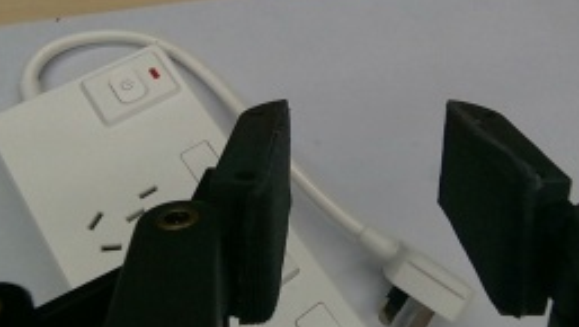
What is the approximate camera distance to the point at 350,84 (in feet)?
0.912

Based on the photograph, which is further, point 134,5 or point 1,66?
point 134,5

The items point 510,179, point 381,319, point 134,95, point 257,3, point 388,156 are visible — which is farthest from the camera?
point 257,3

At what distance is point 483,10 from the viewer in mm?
311

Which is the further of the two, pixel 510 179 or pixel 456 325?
pixel 456 325

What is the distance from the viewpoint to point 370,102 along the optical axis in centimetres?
27.3

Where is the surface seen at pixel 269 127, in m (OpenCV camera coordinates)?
(-0.004, -0.007, 0.099)

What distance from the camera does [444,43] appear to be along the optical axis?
0.971 ft

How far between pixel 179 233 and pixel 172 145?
0.158 metres

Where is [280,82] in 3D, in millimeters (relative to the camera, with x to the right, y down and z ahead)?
(-5, -46, 275)

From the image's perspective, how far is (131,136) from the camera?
0.743ft

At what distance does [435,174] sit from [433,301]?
0.079 metres

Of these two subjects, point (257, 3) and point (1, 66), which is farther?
point (257, 3)

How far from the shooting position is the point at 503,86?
11.23 inches

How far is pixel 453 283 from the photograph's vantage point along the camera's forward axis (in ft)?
0.643

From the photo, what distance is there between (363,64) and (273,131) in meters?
0.200

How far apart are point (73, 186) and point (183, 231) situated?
161 mm

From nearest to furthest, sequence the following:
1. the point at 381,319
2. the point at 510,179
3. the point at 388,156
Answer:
the point at 510,179, the point at 381,319, the point at 388,156

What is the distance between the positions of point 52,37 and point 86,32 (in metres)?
0.021

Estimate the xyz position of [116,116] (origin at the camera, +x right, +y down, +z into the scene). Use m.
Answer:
(-0.078, -0.022, 0.229)

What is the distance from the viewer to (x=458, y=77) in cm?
28.6

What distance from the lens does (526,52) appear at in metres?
0.298
